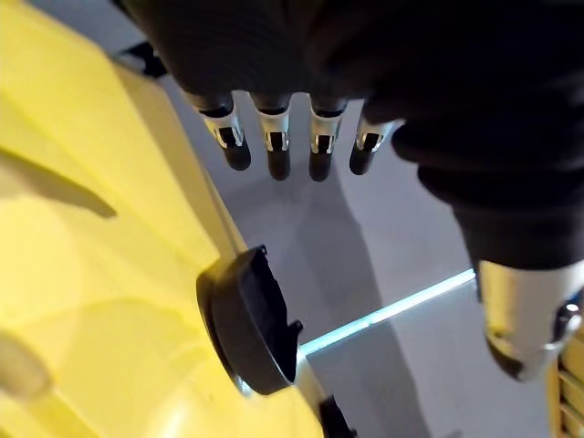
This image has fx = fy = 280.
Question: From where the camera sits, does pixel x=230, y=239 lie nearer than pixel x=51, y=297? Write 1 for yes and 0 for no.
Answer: 0

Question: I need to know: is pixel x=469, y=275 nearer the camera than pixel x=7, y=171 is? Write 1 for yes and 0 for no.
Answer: 0

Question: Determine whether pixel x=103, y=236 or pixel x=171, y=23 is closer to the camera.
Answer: pixel x=171, y=23

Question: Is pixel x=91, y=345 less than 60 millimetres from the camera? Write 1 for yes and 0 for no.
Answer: 0

